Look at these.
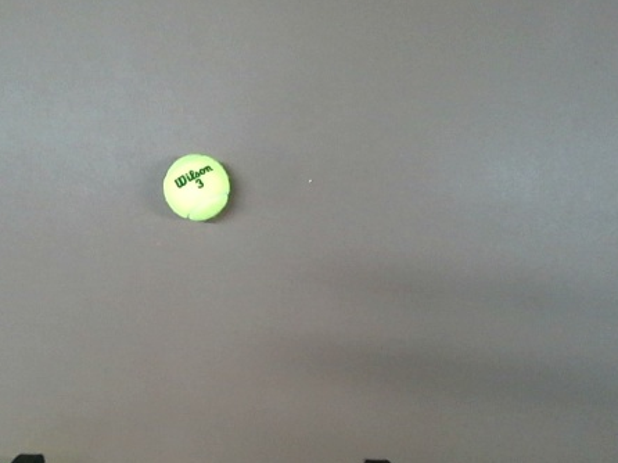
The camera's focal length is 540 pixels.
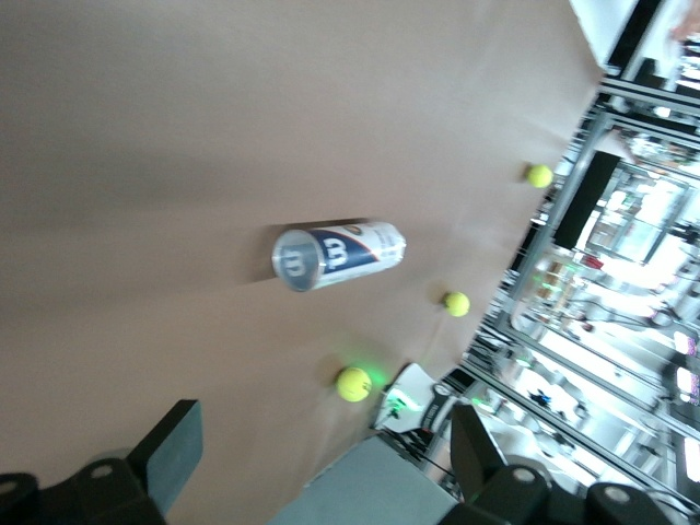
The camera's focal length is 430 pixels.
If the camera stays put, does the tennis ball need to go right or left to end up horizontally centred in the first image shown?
right
